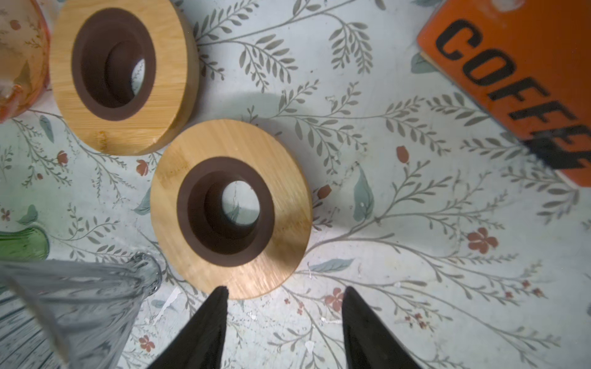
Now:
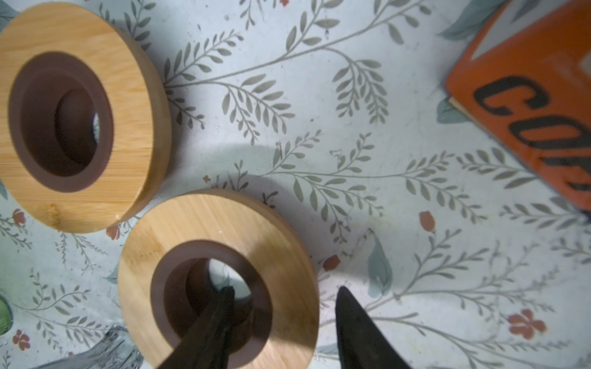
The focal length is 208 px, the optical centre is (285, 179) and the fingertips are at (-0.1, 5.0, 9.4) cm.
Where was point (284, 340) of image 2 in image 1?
[282, 238]
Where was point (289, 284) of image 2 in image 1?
[289, 192]
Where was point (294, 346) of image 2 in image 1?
[290, 243]
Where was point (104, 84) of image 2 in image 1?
[150, 33]
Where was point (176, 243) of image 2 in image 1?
[200, 160]
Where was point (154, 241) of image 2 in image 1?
[182, 159]
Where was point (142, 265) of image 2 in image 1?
[171, 180]
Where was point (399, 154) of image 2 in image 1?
[380, 99]
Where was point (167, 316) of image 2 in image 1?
[189, 222]
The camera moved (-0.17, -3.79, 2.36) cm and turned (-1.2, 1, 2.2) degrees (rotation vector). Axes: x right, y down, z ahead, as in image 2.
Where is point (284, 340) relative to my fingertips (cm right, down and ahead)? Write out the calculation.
Match in image 1: (282, 238)
Lens distortion: small
Without the rotation = (282, 238) rotated by (1.2, -1, -2.2) degrees = (281, 233)
Disparity in y = 233 - 340 = -107 px
Pixels from centre = 233 - 179 = 54 px
Depth = (focal length * move down - pixels from centre * move ahead) / disparity = (208 * (-3.79) - 54 * 2.36) / (-107) = (-788.32 - 127.44) / (-107) = -915.76 / (-107) = 8.6 cm
Right of the camera ~ 0.0 cm
Down from the camera ~ 6.2 cm
Offset = (right, down, depth) - fingertips = (0.0, 6.2, 8.6) - (-0.1, 5.0, 9.4) = (0.1, 1.2, -0.8) cm
If I closed now, would that point be between the fingertips? yes
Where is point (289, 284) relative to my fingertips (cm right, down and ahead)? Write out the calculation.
Match in image 1: (289, 192)
Lens distortion: small
Without the rotation = (289, 192) rotated by (1.2, -1, -2.2) degrees = (286, 188)
Disparity in y = 188 - 284 = -96 px
Pixels from centre = 188 - 179 = 9 px
Depth = (focal length * move down - pixels from centre * move ahead) / disparity = (208 * (-3.79) - 9 * 2.36) / (-96) = (-788.32 - 21.24) / (-96) = -809.56 / (-96) = 8.4 cm
Right of the camera ~ 0.2 cm
Down from the camera ~ 4.0 cm
Offset = (right, down, depth) - fingertips = (0.2, 4.0, 8.4) - (-0.1, 5.0, 9.4) = (0.3, -1.0, -1.0) cm
If I closed now, would that point be between the fingertips? maybe
